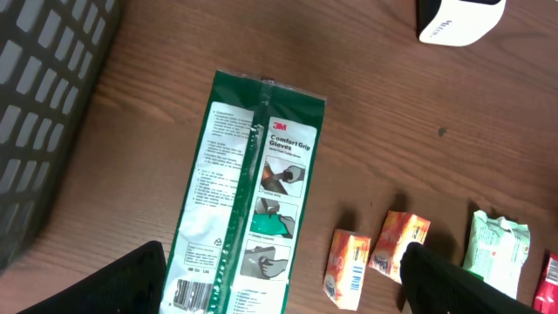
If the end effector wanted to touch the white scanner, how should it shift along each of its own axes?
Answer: 221 mm right, 70 mm up, 323 mm forward.
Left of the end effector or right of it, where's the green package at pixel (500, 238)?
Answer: Right.
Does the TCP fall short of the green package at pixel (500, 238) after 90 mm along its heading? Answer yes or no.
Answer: Yes.
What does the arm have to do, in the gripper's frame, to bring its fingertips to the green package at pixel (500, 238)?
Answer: 278 mm right, 176 mm down, 203 mm forward.
